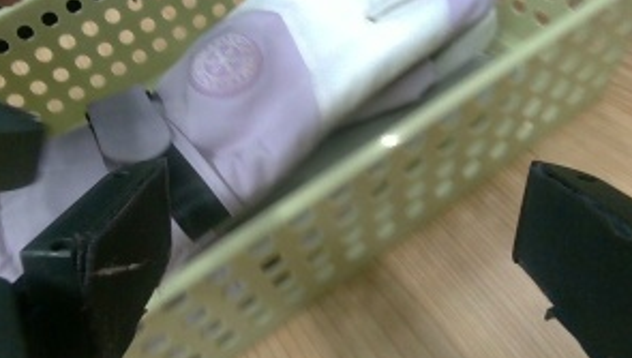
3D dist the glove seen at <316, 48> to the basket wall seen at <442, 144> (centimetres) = 6.4
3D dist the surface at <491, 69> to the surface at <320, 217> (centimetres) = 7.1
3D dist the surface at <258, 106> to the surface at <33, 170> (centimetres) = 9.3
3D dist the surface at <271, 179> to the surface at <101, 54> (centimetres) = 17.3
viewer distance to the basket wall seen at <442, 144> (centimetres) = 16.5
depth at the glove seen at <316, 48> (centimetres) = 18.8
